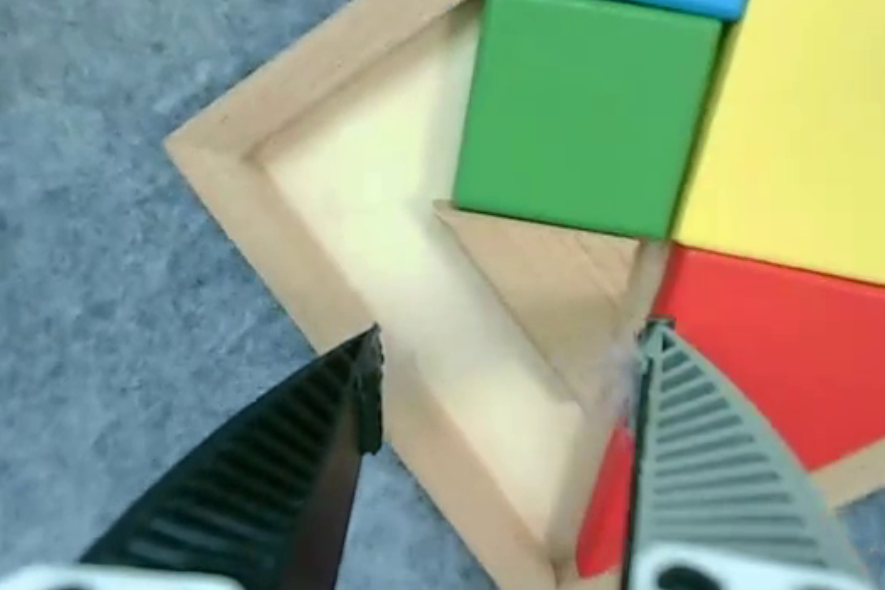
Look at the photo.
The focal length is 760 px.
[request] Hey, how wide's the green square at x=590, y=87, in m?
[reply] approx. 0.035m
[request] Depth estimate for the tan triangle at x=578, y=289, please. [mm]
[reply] approx. 129mm
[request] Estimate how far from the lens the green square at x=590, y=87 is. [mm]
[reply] approx. 118mm
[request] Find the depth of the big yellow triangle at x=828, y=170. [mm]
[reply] approx. 119mm
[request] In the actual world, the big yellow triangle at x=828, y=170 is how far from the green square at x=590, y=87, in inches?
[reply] approx. 1.5in
